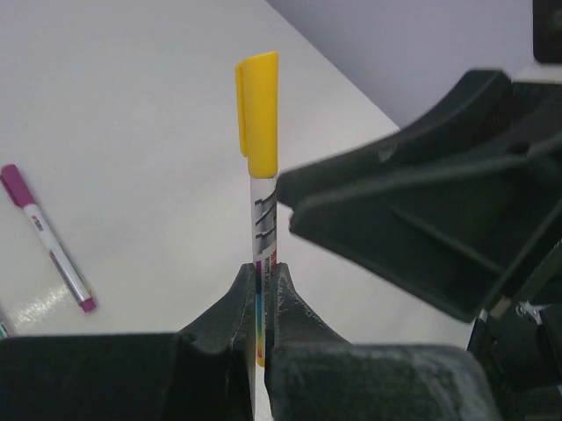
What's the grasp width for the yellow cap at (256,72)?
about 1.4 cm
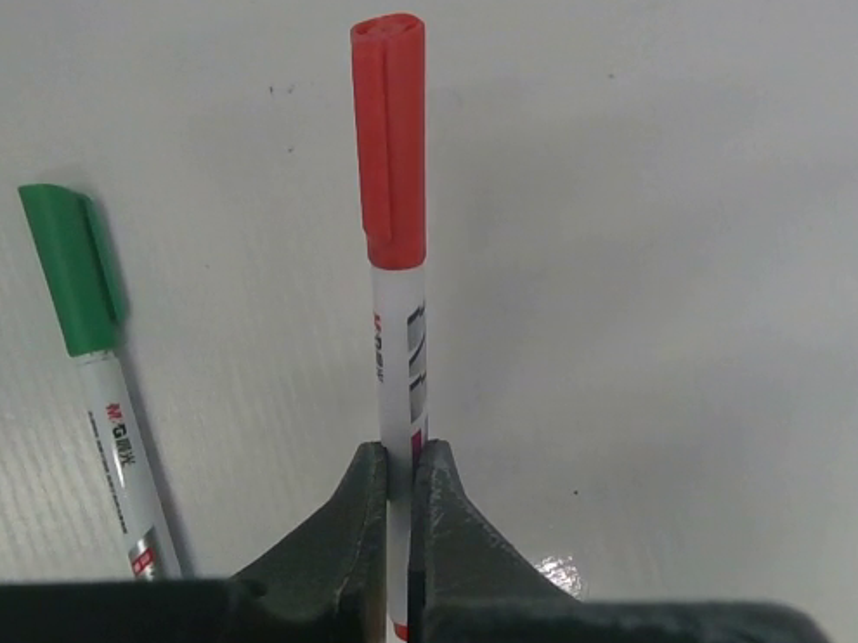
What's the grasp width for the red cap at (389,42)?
about 1.1 cm
